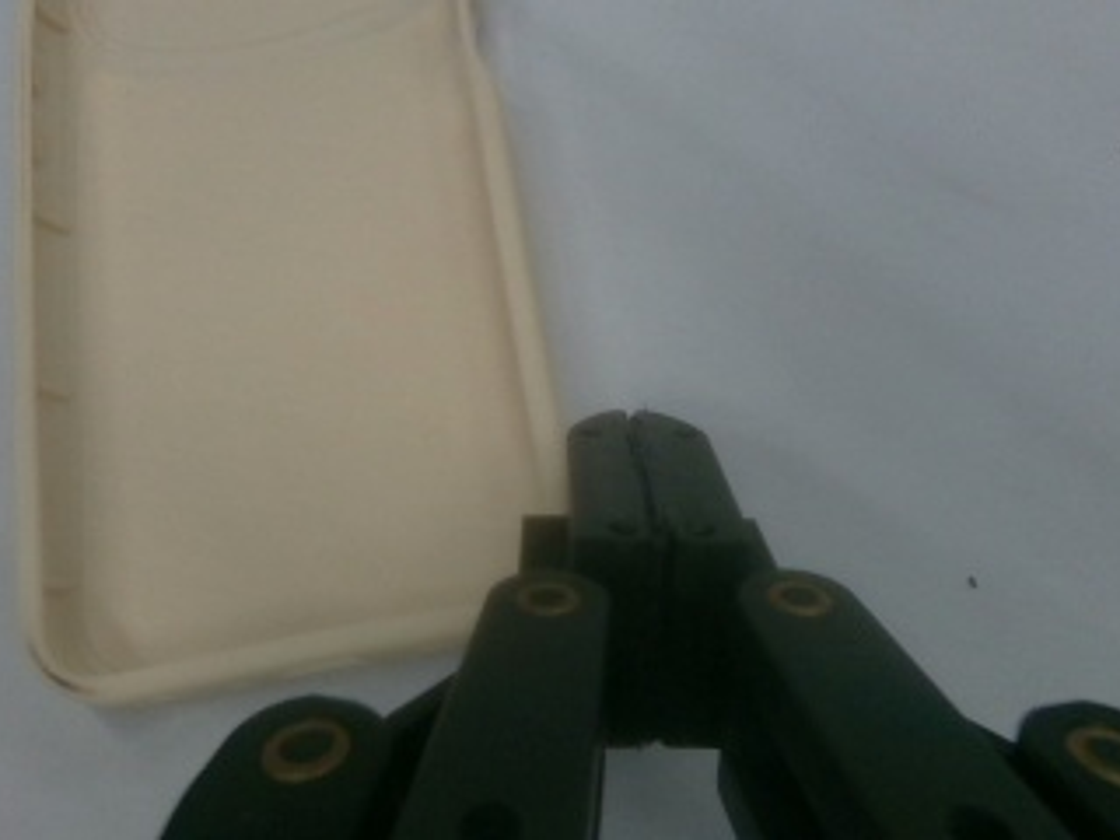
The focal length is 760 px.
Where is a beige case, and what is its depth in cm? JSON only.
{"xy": [288, 428], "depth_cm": 12.3}
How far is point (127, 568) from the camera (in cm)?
11.9
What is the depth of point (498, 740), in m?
0.05
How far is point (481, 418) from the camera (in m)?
0.12
